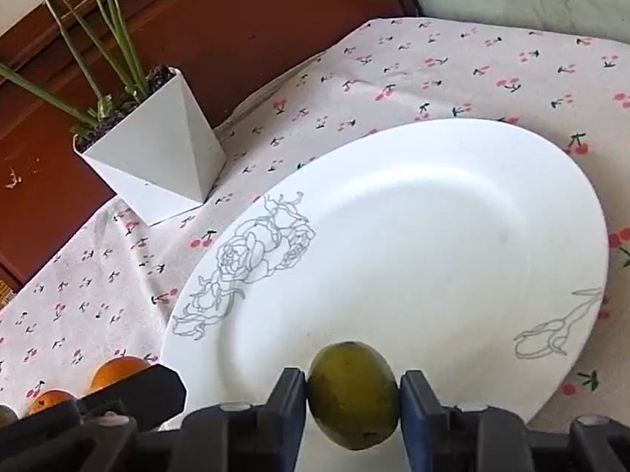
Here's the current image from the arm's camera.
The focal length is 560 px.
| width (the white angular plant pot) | 0.081 m |
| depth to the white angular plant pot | 0.356 m |
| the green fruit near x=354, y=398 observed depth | 0.135 m |
